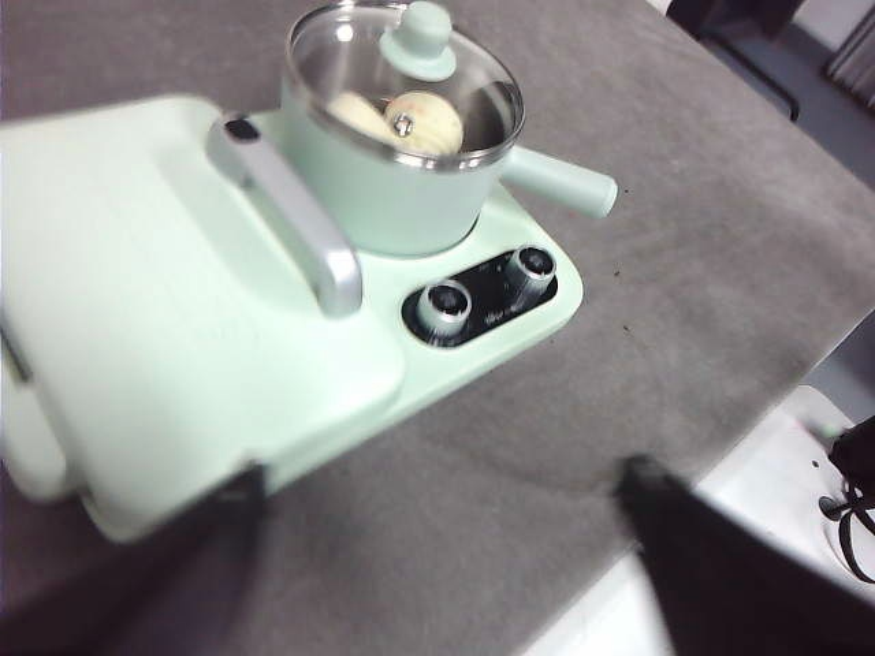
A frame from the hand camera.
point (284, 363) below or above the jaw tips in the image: Above
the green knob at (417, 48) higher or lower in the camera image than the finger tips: Higher
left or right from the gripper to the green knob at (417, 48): Left
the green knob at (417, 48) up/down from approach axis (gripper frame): 3.8in up
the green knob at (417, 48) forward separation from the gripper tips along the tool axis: 11.6in
